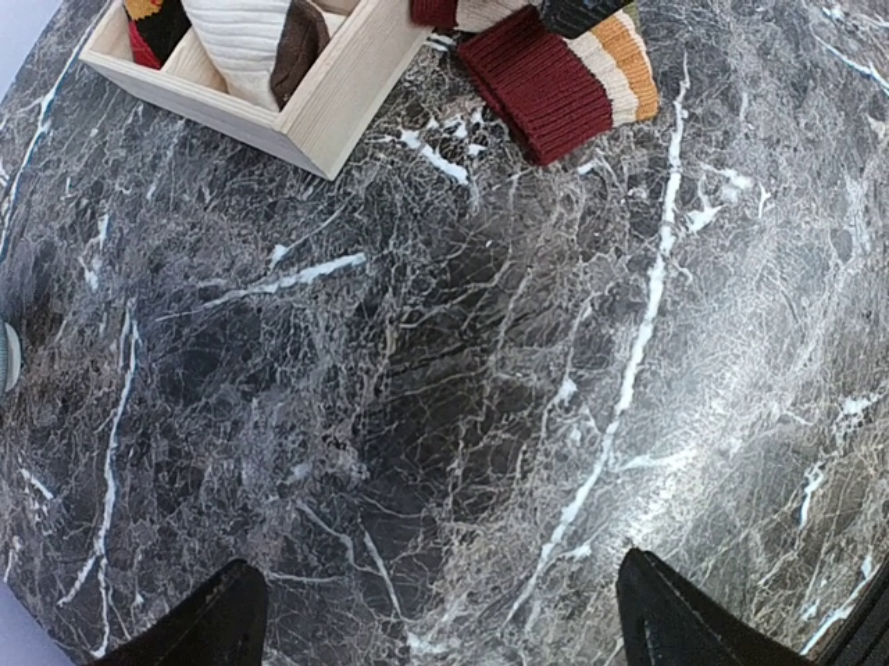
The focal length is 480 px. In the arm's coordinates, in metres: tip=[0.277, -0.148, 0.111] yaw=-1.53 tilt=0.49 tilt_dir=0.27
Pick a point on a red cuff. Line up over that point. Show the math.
Red cuff: pixel (535, 83)
Where the gripper would land: (471, 479)
Offset right in the picture ≈ 0.033 m
Offset up in the picture ≈ 0.163 m
Picture right, in the arm's axes = (cos(yaw), sin(yaw)) = (cos(-1.53), sin(-1.53)) = (0.041, -0.999)
Picture up, in the arm's axes = (-sin(yaw), cos(yaw)) = (0.999, 0.041)
Move = offset right × picture right + offset up × picture up = 0.033 × (0.041, -0.999) + 0.163 × (0.999, 0.041) = (0.164, -0.026) m
Target = tip + move = (0.277, -0.148) + (0.164, -0.026) = (0.441, -0.174) m
Length of the move = √(0.164² + (-0.026)²) = 0.166 m
Lined up to begin with (within 0.02 m)? 0.166 ≥ 0.02, so no
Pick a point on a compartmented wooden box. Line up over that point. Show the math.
Compartmented wooden box: pixel (316, 131)
Where the gripper would land: (471, 479)
Offset right in the picture ≈ -0.054 m
Offset up in the picture ≈ 0.138 m
Picture right, in the arm's axes = (cos(yaw), sin(yaw)) = (cos(-1.53), sin(-1.53)) = (0.041, -0.999)
Picture up, in the arm's axes = (-sin(yaw), cos(yaw)) = (0.999, 0.041)
Move = offset right × picture right + offset up × picture up = -0.054 × (0.041, -0.999) + 0.138 × (0.999, 0.041) = (0.136, 0.060) m
Target = tip + move = (0.277, -0.148) + (0.136, 0.060) = (0.413, -0.088) m
Length of the move = √(0.136² + 0.060²) = 0.149 m
Lined up to begin with (within 0.02 m)? 0.149 ≥ 0.02, so no
